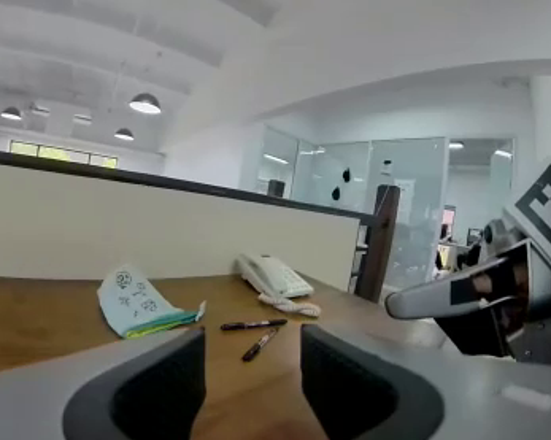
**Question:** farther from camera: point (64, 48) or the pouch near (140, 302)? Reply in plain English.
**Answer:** Of point (64, 48) and the pouch near (140, 302), the more distant from the viewpoint is point (64, 48).

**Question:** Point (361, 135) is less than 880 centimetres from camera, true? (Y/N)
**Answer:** Y

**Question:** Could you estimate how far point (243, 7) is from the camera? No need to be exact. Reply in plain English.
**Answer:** From the viewpoint of this photo, point (243, 7) is 273 centimetres away.

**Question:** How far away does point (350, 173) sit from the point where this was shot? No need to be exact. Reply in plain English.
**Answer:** Point (350, 173) is at a depth of 438 centimetres.

